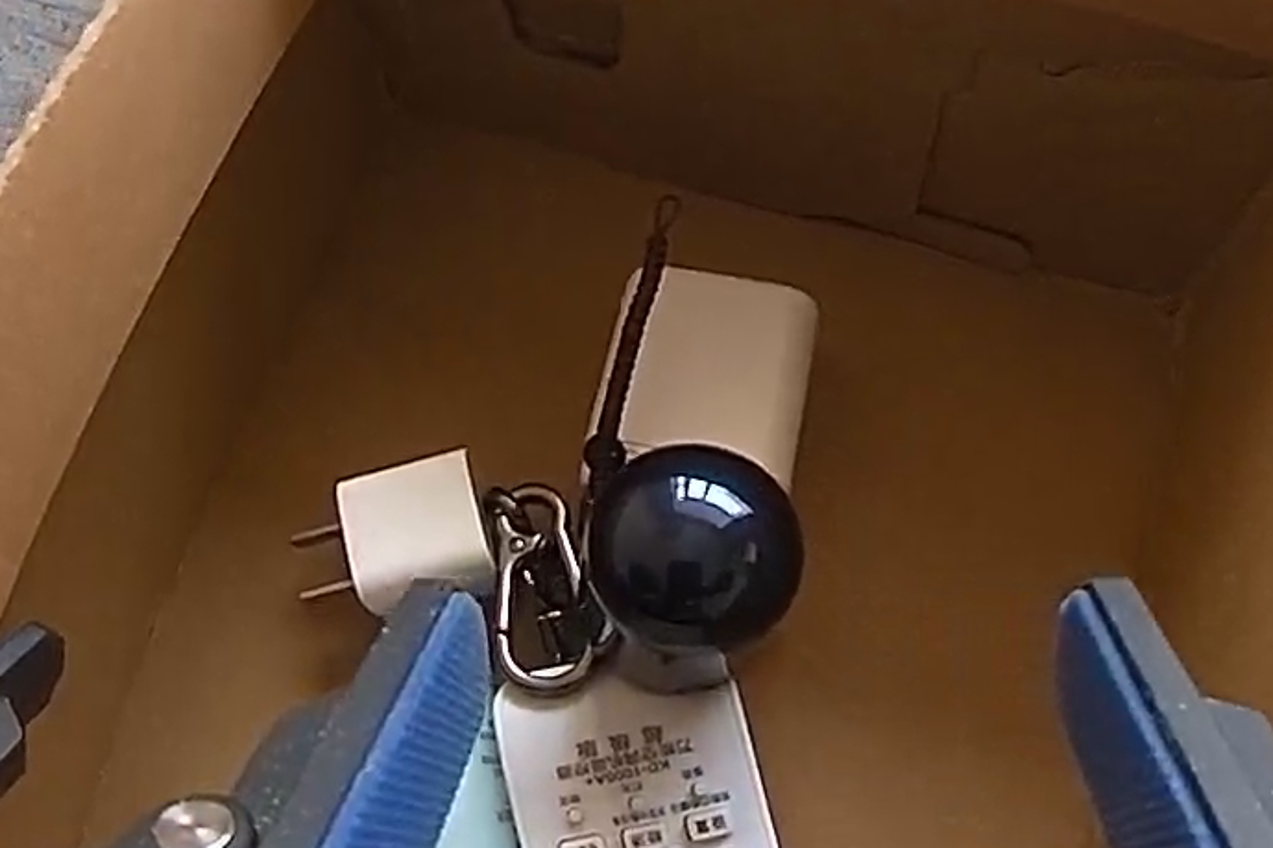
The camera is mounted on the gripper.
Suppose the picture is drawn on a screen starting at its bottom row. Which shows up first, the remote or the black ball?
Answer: the remote
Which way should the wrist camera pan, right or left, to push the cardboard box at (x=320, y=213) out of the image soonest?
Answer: right
